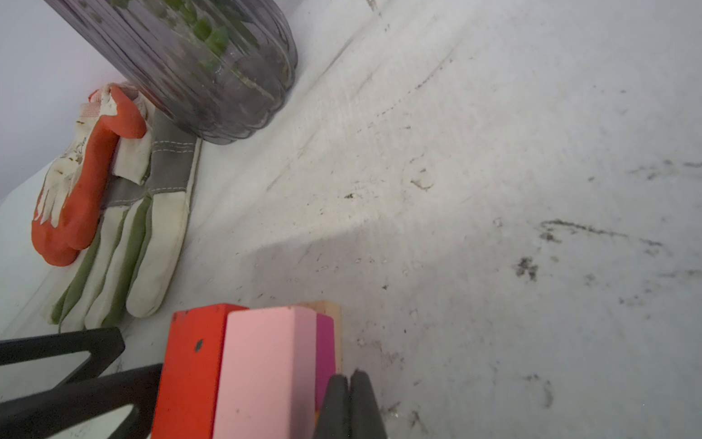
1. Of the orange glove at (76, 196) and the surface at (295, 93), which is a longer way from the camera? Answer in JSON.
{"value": "orange glove at (76, 196)"}
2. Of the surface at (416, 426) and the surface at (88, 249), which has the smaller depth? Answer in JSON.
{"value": "surface at (416, 426)"}
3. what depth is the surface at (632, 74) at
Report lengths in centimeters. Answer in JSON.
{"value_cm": 12.2}
